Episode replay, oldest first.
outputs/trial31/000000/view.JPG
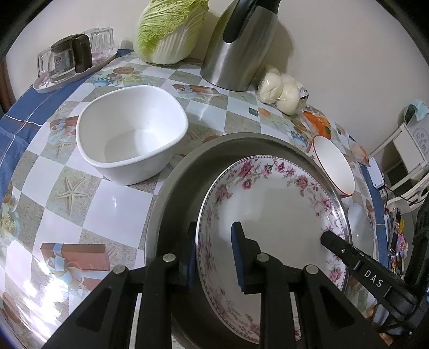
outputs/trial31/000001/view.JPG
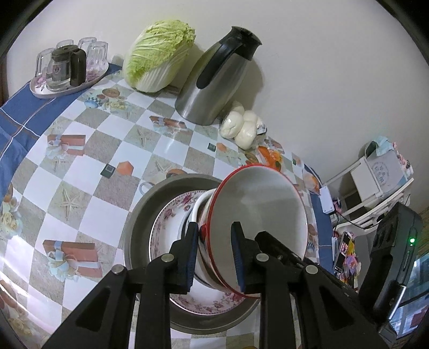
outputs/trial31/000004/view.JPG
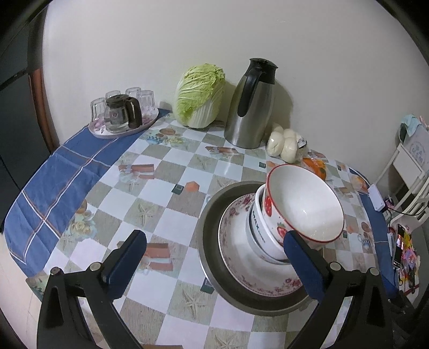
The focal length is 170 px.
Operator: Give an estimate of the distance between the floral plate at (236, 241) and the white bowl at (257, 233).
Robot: 6.4 cm
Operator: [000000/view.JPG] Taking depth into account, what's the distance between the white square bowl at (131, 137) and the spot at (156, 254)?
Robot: 16.5 cm
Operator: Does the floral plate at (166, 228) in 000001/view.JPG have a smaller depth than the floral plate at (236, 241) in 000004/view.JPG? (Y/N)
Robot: Y
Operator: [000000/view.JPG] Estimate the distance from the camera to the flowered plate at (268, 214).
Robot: 16.7 cm
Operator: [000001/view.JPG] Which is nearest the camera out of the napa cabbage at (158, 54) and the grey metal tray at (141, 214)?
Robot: the grey metal tray
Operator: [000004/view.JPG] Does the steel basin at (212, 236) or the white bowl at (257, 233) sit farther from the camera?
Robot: the steel basin
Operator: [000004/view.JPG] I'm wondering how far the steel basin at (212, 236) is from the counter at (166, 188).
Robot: 16.6 cm
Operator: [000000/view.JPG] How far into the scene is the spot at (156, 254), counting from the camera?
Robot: 8.5 cm
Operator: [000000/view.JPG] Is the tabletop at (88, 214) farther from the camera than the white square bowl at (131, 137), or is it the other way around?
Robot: the white square bowl
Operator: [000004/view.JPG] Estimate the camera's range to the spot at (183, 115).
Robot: 46.0 cm
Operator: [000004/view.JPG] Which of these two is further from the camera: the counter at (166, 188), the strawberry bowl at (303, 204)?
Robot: the counter
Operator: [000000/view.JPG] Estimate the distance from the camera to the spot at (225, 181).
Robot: 14.3 cm
